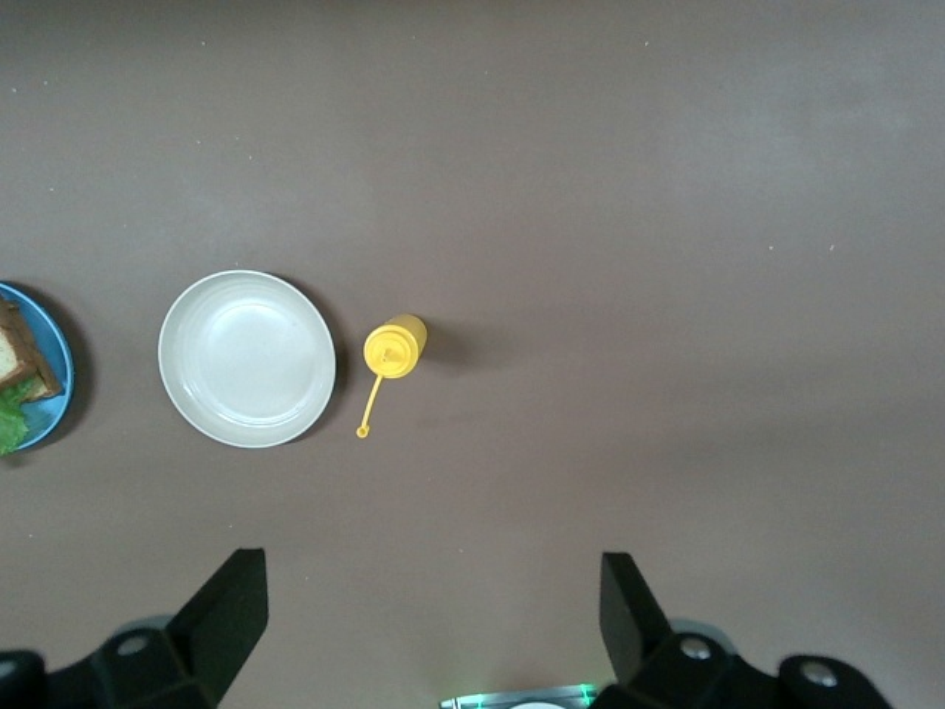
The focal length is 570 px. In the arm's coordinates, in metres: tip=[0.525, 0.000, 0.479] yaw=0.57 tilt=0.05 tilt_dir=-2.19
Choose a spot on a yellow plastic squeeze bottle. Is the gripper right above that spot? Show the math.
Yellow plastic squeeze bottle: pixel (394, 346)
Spot straight below the gripper: (481, 353)
Gap right in the picture ~ -0.070 m
Gap up in the picture ~ 0.026 m
Picture right, in the arm's axes = (cos(yaw), sin(yaw)) = (cos(0.57), sin(0.57)) = (0.842, 0.540)
Picture up, in the arm's axes = (-sin(yaw), cos(yaw)) = (-0.540, 0.842)
Move = gap right * picture right + gap up * picture up = -0.070 * (0.842, 0.540) + 0.026 * (-0.540, 0.842) = (-0.073, -0.016) m
Target = tip + move = (0.525, 0.000) + (-0.073, -0.016) = (0.452, -0.016) m
Length of the move = sqrt((-0.073)**2 + (-0.016)**2) = 0.075 m
Lined up (within 0.02 m)? 0.075 >= 0.02, so no
